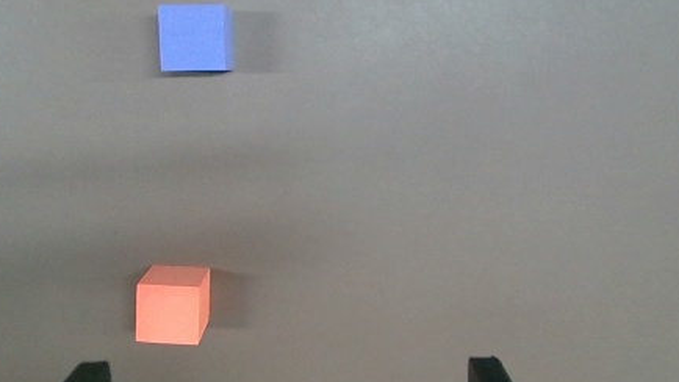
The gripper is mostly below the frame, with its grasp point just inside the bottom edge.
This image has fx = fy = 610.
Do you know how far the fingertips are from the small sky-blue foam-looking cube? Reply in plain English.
The fingertips are 43.7 centimetres from the small sky-blue foam-looking cube.
